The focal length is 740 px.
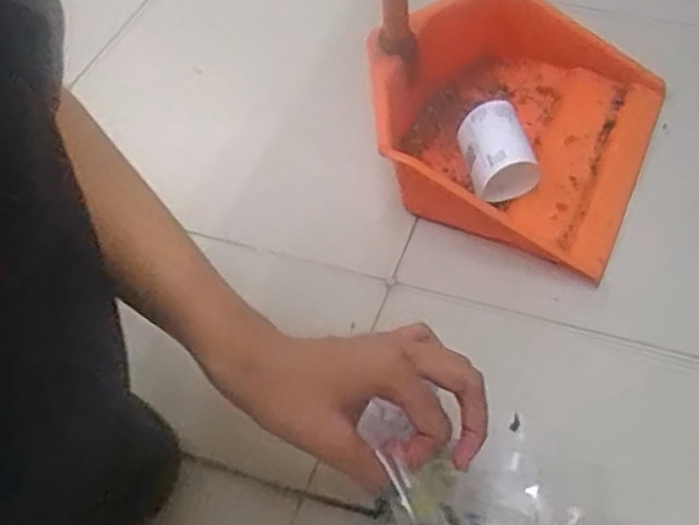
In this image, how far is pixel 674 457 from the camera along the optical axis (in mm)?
493

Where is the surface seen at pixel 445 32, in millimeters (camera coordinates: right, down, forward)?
(92, -223, 702)

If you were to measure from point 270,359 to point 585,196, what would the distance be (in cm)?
35.6

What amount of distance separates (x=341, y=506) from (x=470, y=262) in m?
0.214

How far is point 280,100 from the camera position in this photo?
0.630 metres

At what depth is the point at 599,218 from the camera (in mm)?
663

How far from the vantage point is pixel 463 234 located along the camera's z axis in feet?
2.042

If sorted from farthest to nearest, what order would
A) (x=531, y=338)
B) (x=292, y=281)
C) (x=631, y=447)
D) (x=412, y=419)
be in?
(x=292, y=281) > (x=531, y=338) > (x=631, y=447) > (x=412, y=419)

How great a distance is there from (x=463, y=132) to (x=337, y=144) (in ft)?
0.359

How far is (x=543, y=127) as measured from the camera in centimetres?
66.3

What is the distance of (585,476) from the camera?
1.647 feet

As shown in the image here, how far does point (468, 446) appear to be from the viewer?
0.417m

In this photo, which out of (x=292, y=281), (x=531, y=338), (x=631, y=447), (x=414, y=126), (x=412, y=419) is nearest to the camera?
(x=412, y=419)

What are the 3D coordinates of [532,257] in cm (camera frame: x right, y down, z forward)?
(15.0, -0.4, 59.5)

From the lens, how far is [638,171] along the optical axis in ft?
2.169

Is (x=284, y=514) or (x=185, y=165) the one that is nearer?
(x=284, y=514)

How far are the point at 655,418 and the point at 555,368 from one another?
80mm

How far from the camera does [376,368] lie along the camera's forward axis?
39.6 centimetres

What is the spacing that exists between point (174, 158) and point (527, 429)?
360 millimetres

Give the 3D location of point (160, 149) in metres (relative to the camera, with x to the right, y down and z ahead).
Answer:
(-0.154, -0.095, 0.642)

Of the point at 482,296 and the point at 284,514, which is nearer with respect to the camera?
the point at 284,514

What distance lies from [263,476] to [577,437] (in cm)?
22.0
